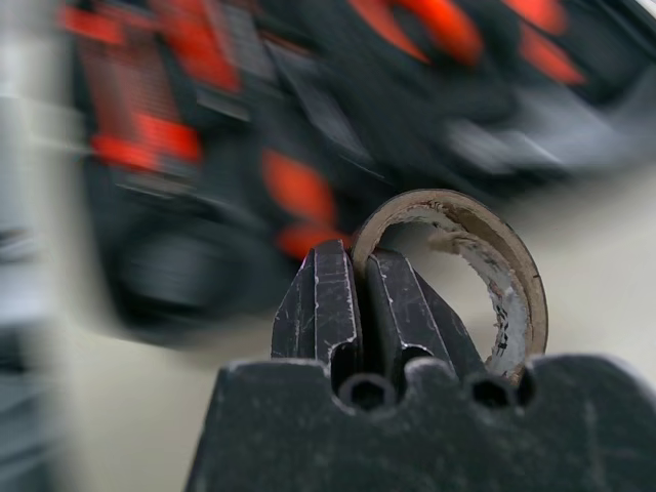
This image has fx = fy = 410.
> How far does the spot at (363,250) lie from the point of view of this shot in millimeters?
Estimated at 92 mm.
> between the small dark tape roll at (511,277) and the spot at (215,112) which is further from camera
The spot at (215,112) lies farther out.
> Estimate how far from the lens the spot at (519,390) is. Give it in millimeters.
It's about 61 mm away.
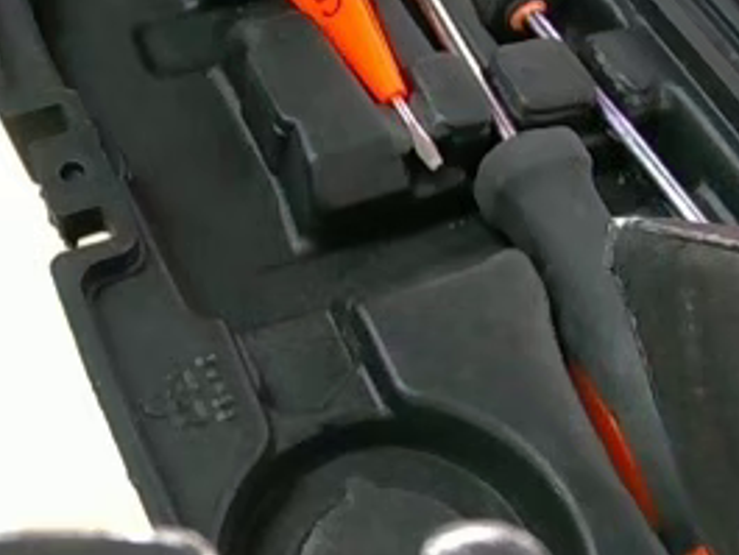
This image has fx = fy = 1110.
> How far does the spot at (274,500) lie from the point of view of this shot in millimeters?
Estimated at 184 mm.
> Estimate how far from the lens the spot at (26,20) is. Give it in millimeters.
It's about 228 mm away.
